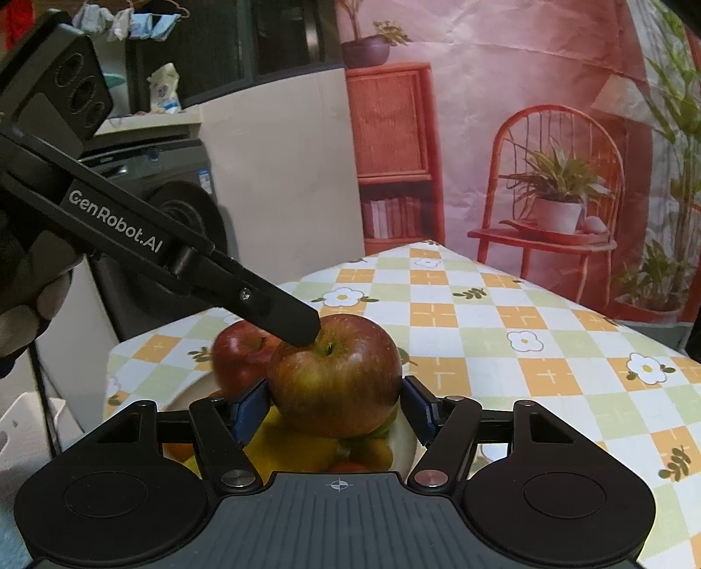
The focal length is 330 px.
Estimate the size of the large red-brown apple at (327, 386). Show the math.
Physical span ≈ 5.6 cm
Endpoints: (281, 415), (395, 344)
Apparent span = √((395 − 281)² + (415 − 344)²) = 134 px
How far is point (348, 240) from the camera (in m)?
1.174
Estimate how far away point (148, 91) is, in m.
1.163
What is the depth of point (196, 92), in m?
1.131
